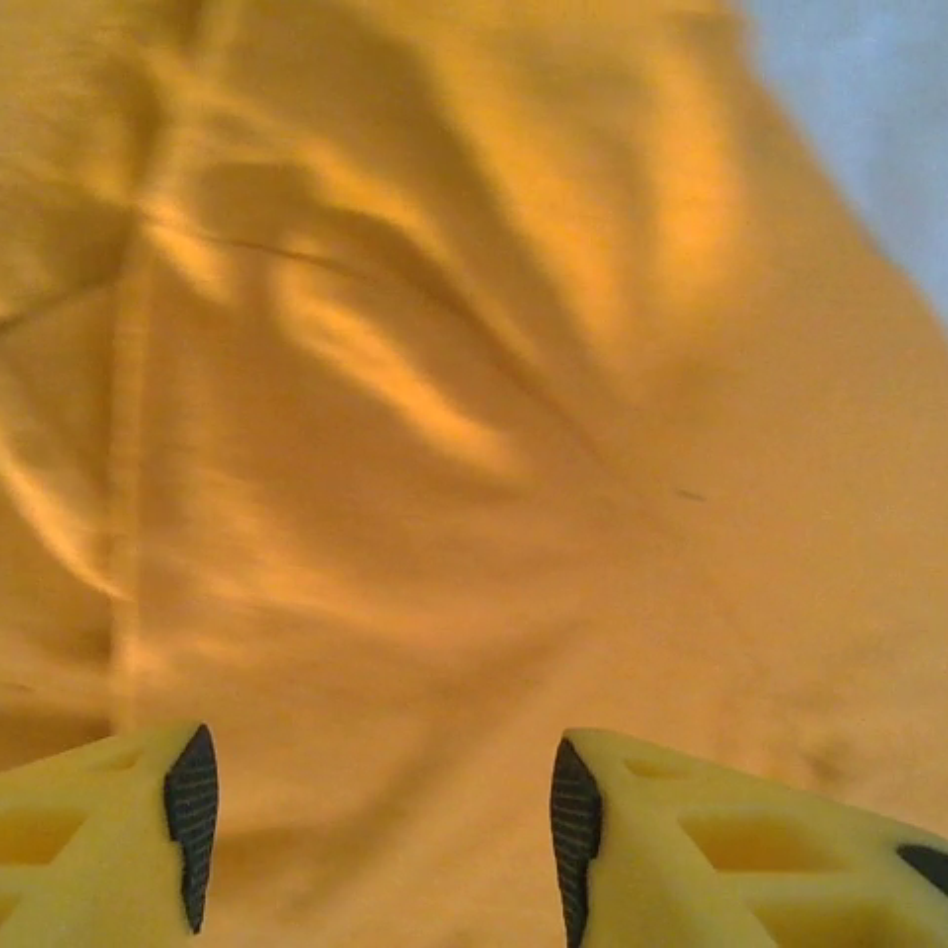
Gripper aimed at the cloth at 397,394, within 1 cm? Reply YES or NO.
NO

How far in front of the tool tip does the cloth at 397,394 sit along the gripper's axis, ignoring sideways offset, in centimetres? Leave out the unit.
6.0

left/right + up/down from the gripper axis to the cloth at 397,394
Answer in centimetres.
right 0.2, then up 2.6

